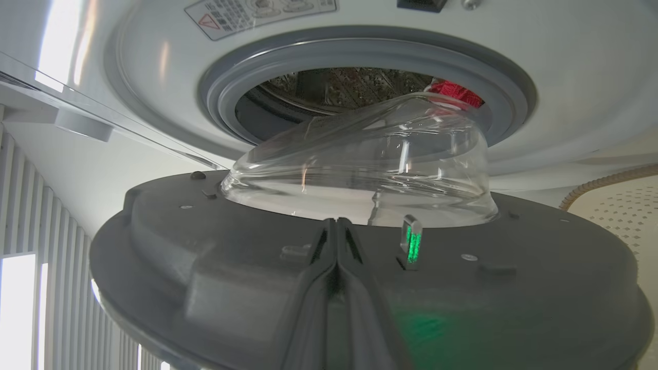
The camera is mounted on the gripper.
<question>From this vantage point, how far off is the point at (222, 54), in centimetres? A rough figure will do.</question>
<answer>Approx. 15 cm.</answer>
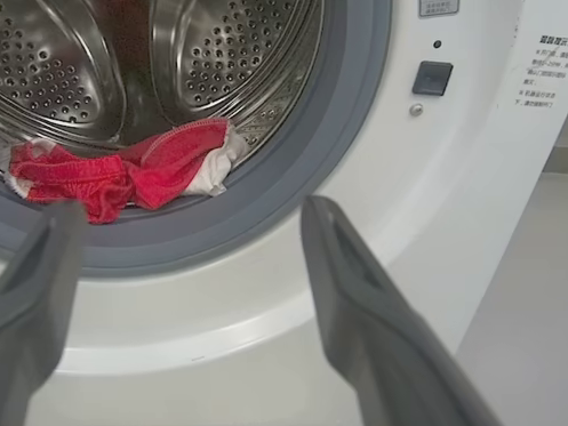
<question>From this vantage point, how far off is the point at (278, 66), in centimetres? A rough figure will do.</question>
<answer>Approx. 68 cm.</answer>
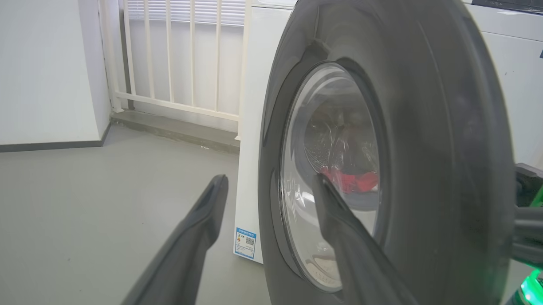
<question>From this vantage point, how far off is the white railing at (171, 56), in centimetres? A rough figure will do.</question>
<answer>Approx. 145 cm.</answer>
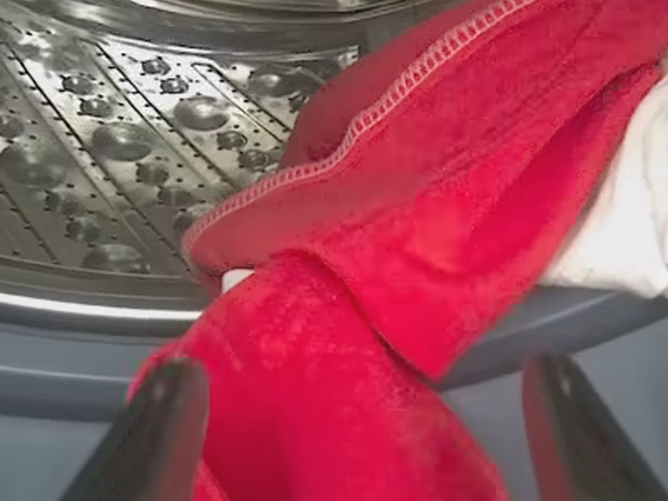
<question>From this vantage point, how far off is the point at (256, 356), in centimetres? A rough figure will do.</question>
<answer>Approx. 13 cm.</answer>
